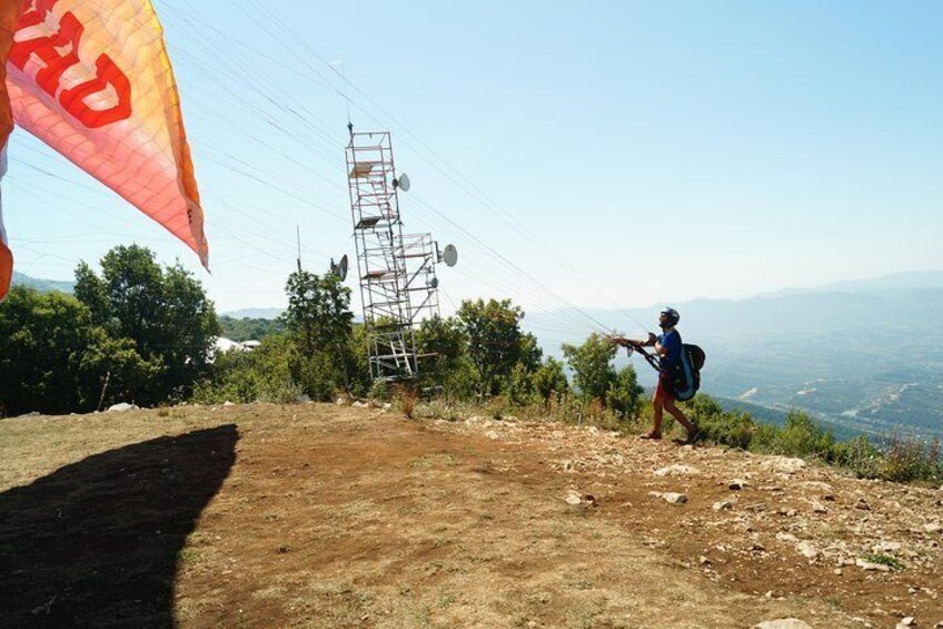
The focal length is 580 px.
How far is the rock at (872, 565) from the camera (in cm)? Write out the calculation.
Edges: (855, 562), (890, 570)
Real size ≈ 27.0 cm
Size in pixels = sqrt((890 - 855)^2 + (570 - 562)^2) = 36 px
Distance = focal length * real size / size in pixels = 580 * 27.0 / 36 = 435.0 cm
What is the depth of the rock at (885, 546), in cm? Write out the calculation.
Edges: (871, 546), (901, 546)
Real size ≈ 24.2 cm
Size in pixels = 901 - 871 = 30 px
Distance = focal length * real size / size in pixels = 580 * 24.2 / 30 = 467.9 cm
